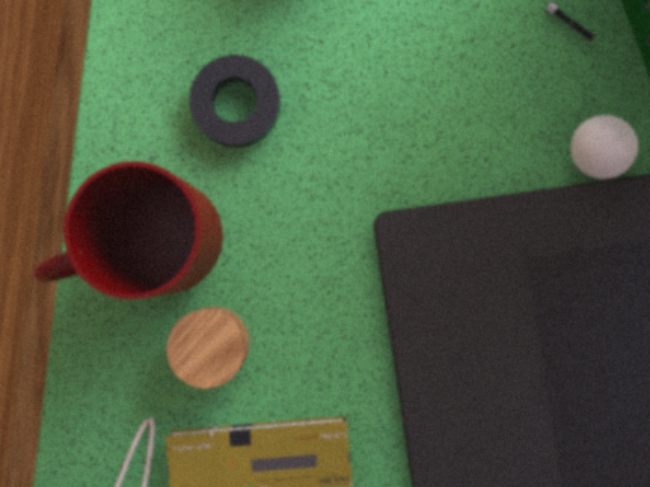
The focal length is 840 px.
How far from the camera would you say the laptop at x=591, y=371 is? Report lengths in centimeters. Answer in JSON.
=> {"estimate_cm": 58.1}
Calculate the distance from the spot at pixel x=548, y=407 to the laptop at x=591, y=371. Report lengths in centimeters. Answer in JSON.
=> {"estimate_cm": 3.8}
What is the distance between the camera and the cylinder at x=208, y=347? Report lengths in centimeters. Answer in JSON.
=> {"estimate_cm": 55.1}
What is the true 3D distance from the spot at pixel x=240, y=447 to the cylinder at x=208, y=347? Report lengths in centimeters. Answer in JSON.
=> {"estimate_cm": 7.4}
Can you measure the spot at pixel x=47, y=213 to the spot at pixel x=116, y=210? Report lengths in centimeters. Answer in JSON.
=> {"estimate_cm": 71.3}
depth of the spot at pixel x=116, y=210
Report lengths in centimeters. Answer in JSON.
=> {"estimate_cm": 58.4}
